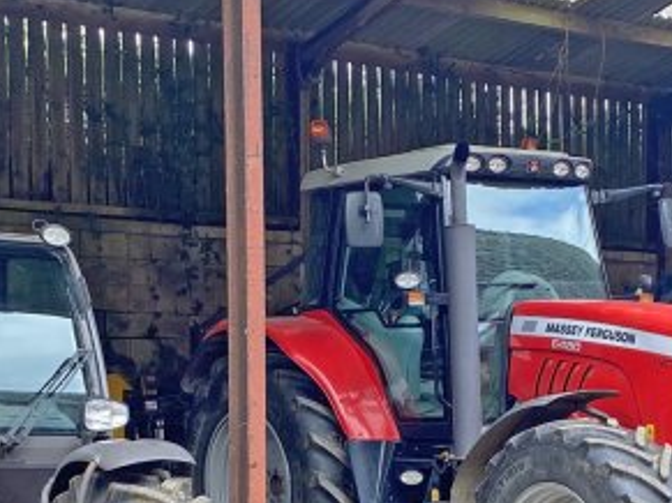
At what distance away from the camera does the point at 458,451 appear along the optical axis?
8.51 metres

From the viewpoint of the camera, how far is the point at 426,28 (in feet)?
48.2

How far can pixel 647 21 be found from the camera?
1545 cm

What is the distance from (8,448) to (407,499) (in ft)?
11.4

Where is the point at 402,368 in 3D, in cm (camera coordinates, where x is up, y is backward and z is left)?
(-65, -895, -37)

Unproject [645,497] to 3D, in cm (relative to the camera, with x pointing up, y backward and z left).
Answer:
(-110, -721, -137)

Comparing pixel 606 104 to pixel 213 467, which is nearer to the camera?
pixel 213 467

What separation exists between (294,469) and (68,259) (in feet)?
9.60

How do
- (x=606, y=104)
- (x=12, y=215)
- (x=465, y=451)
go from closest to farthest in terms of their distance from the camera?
(x=465, y=451)
(x=12, y=215)
(x=606, y=104)

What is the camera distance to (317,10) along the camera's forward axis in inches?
543

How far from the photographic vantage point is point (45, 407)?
623 cm

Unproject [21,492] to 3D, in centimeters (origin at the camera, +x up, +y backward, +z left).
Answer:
(-92, -603, 120)

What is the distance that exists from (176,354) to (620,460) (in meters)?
6.76

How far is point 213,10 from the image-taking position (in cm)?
1361

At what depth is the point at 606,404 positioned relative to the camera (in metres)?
8.37

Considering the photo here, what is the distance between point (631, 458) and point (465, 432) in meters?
1.32

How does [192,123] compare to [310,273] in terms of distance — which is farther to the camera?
[192,123]

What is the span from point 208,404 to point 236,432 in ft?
8.89

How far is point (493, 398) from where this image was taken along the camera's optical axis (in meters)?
8.77

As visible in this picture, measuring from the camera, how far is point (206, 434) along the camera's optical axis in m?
9.90

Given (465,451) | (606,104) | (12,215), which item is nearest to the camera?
(465,451)

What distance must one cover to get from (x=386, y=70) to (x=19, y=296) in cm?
909

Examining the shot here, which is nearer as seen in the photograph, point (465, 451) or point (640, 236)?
point (465, 451)
